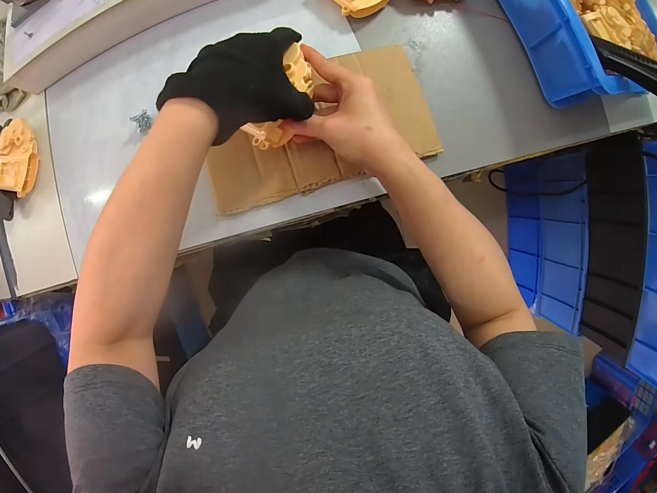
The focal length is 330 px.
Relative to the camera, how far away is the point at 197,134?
0.578 ft

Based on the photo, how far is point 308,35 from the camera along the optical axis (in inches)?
11.67

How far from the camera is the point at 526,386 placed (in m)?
0.19

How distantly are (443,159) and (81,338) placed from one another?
0.38m

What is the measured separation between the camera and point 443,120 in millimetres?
324

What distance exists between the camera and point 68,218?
299 mm

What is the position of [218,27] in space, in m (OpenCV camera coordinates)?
(-0.110, -0.248, 0.289)

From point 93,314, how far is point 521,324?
364mm

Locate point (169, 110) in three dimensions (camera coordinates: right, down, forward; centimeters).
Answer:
(-9.7, -8.8, 17.5)

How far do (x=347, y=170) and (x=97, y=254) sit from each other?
0.23 metres

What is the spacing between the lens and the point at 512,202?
3.432 ft

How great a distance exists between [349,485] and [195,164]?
20.9 cm

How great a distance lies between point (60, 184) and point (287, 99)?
1.006ft

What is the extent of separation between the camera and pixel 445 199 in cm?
25.7

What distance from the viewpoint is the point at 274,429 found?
0.584 ft

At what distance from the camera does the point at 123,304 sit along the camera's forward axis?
17.9 centimetres

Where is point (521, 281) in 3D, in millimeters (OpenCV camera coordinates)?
(752, 133, 1080)

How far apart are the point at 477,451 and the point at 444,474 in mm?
23
